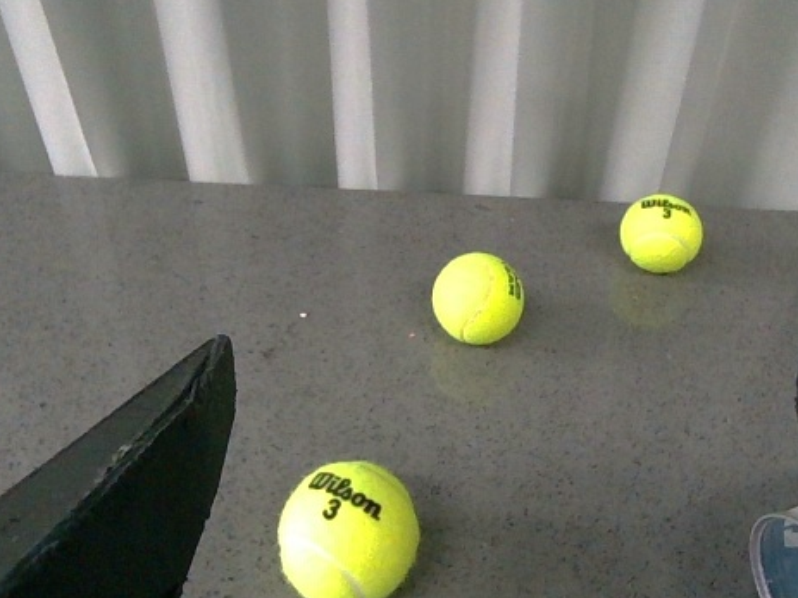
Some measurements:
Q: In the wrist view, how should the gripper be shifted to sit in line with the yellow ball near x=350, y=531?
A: 2.1 in left / 8.3 in down
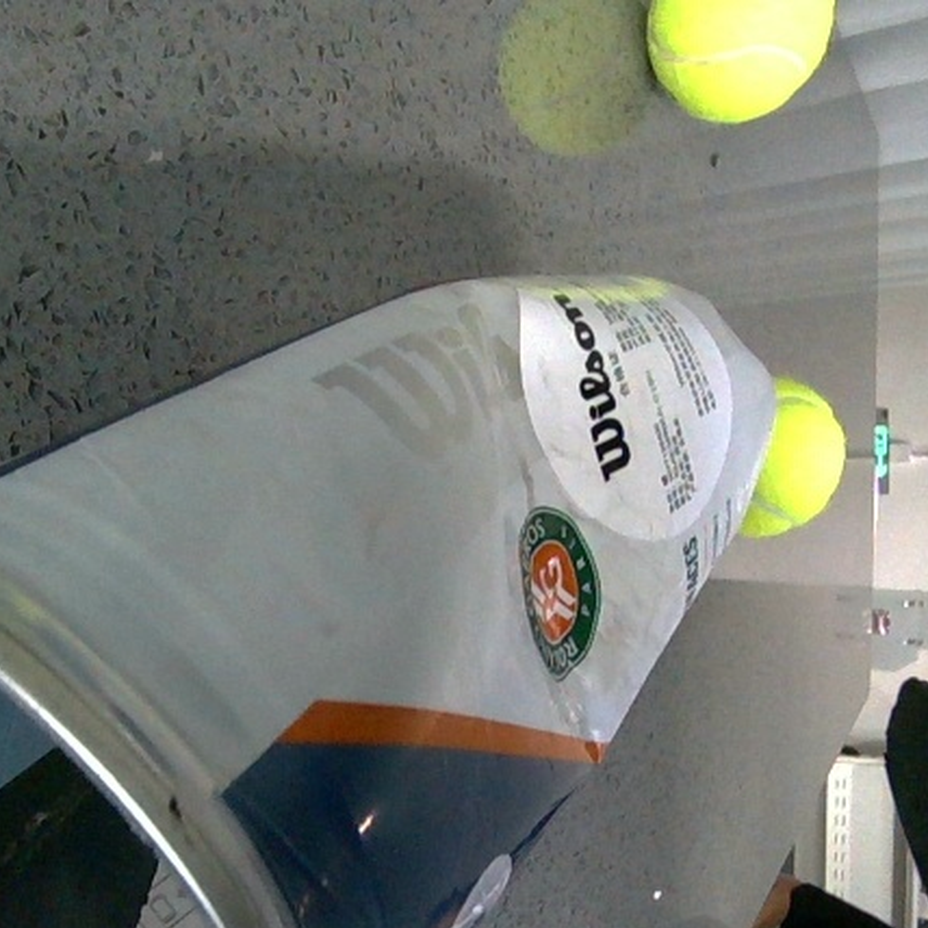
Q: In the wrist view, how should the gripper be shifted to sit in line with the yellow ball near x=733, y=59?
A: 3.7 in right / 2.5 in up
